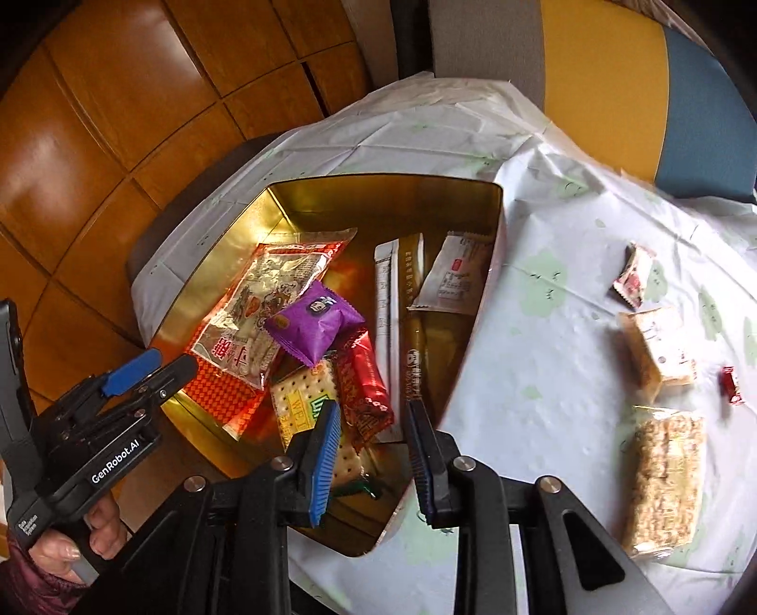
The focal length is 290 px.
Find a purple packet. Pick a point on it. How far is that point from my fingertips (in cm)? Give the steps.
Where the fingertips would meet: at (374, 410), depth ≈ 12.9 cm
Purple packet: at (306, 327), depth ≈ 19.5 cm
Forward = object depth - fingertip depth = 19.5 - 12.9 = 6.6 cm
Right of the fingertips ≈ -4.6 cm
Down from the fingertips ≈ -3.8 cm
Distance = sqrt(forward^2 + right^2 + down^2) = sqrt(6.6^2 + (-4.6)^2 + (-3.8)^2) = 8.9 cm
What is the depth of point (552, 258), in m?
0.212
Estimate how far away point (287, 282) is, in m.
0.257
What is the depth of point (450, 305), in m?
0.183
